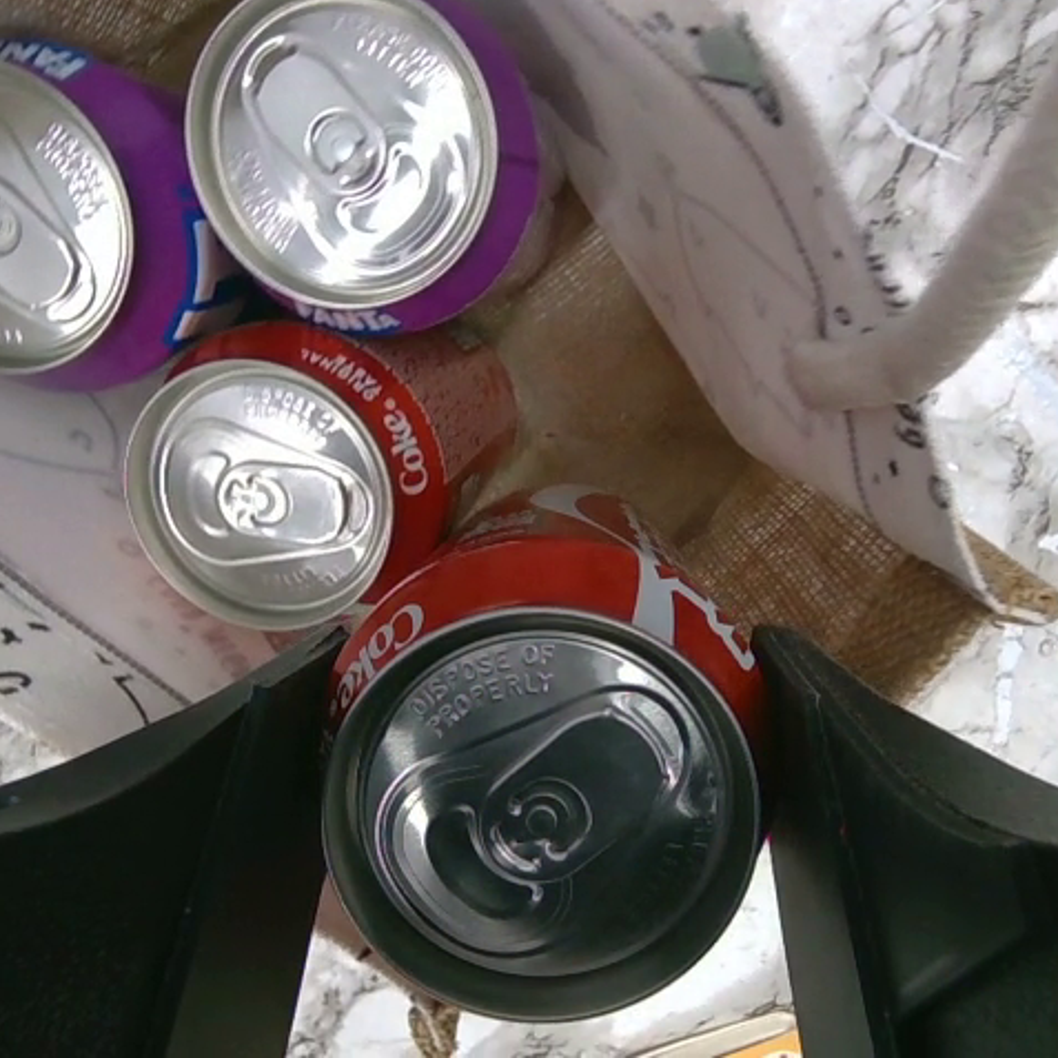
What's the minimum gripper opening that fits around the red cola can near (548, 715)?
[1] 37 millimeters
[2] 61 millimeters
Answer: [2]
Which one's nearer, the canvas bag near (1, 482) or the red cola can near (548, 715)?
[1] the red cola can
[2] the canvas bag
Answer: [1]
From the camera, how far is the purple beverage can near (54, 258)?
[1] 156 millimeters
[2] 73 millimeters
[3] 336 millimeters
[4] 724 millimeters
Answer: [1]
